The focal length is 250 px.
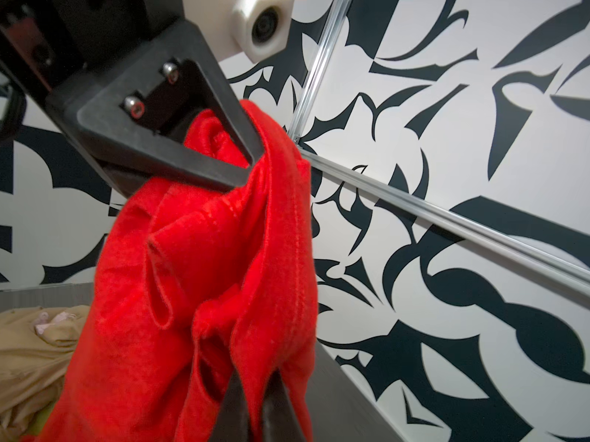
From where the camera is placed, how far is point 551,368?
458 millimetres

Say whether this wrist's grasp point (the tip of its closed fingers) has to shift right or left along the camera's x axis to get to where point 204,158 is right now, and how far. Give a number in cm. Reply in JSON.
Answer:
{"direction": "left", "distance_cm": 2.1}

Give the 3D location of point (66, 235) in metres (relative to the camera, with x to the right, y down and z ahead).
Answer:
(-0.517, 0.031, 0.487)

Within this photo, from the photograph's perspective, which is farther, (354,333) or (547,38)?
(354,333)

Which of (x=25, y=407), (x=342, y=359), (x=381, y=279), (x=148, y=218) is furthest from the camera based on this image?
(x=342, y=359)

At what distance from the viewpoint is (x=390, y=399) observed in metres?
0.593

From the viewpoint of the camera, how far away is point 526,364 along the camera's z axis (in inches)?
18.70

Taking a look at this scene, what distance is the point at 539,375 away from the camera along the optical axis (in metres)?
0.465

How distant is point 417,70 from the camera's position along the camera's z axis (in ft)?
1.909

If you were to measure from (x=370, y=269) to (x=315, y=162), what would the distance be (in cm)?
30.6

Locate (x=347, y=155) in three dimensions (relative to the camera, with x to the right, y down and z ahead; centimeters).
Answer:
(13.2, -16.2, 68.6)

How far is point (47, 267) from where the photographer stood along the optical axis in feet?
1.590

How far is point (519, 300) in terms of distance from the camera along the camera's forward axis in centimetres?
48.1

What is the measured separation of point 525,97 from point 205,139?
579 millimetres

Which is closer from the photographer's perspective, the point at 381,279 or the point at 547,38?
the point at 547,38

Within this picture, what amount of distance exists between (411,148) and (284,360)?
59.9cm

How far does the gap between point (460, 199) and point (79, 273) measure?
85.6 centimetres

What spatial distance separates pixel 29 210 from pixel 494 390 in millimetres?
935

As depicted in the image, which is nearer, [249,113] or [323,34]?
[249,113]

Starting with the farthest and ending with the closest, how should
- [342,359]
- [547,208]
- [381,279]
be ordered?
[342,359]
[381,279]
[547,208]

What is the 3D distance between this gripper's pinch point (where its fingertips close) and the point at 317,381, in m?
0.549

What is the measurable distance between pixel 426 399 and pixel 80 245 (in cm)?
82.4

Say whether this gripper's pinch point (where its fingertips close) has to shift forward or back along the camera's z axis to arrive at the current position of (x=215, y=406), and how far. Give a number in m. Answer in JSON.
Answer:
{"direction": "back", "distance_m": 0.017}

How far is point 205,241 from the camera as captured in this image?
0.077m

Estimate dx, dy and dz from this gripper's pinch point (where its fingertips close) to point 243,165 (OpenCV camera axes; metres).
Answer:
(-0.007, -0.074, 0.015)

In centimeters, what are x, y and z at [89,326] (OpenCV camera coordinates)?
(-8.4, 4.1, 9.0)

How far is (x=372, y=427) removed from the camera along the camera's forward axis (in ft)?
1.730
